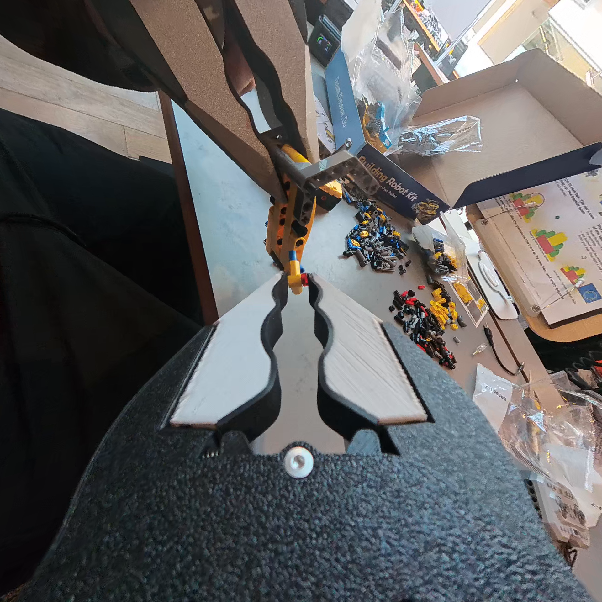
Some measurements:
Q: distance between the dark blue kit box seen at column 391, row 185 and the open cardboard box seen at column 504, row 107? Answer in a sentence. I get 38.1cm.
What's the camera's distance to the small yellow connector seen at column 294, row 277? Answer in a sentence. The camera is 14.4cm from the small yellow connector seen at column 294, row 277.
Measure how far the small yellow connector seen at column 294, row 277 and the spot at pixel column 451, row 301 are from each other. Tell me briefly. Around 39.5cm.
How much distance separates the camera from the spot at pixel column 451, row 301? Tell me briefly. Roughly 43.7cm from the viewpoint.
Where along the depth axis is the spot at pixel column 488, row 433, counting from the camera? Answer in a sentence. I'd say 6.1cm.
in the picture how much farther away the open cardboard box seen at column 504, row 107 is than the spot at pixel column 16, row 406
Tell me briefly. By about 36.3cm.
Depth estimate for the dark blue kit box seen at column 391, row 185, please. Answer in a sentence. The camera is 41.5cm from the dark blue kit box seen at column 391, row 185.
distance camera the grey beam seen at column 332, row 169
Answer in a sentence. The depth is 11.8cm.
